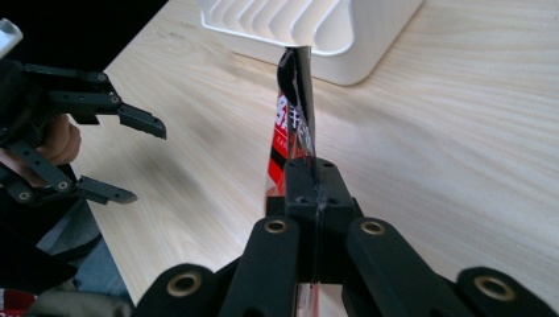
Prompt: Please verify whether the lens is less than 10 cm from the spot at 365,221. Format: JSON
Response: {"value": true}

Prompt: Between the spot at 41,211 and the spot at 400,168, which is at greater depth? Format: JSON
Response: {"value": "spot at 41,211"}

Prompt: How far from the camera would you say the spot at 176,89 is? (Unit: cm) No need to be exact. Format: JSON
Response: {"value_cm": 40}

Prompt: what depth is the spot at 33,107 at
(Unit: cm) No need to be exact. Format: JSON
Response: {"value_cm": 21}

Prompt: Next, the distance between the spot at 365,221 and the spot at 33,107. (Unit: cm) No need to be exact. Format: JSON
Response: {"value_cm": 25}

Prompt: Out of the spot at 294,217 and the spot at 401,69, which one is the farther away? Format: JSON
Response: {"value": "spot at 401,69"}

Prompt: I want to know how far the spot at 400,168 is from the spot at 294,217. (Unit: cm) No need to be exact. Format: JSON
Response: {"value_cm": 16}

